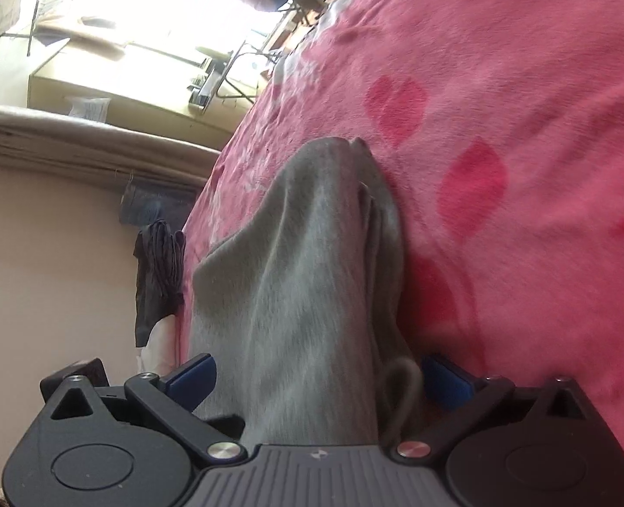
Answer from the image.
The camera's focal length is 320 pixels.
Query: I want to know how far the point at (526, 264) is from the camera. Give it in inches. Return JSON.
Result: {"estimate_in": 4.2}
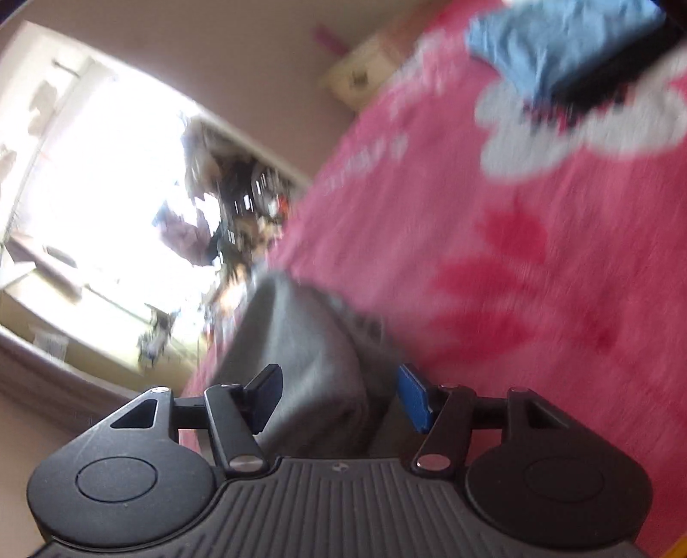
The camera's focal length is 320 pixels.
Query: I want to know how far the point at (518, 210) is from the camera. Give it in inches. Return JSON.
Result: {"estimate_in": 7.8}
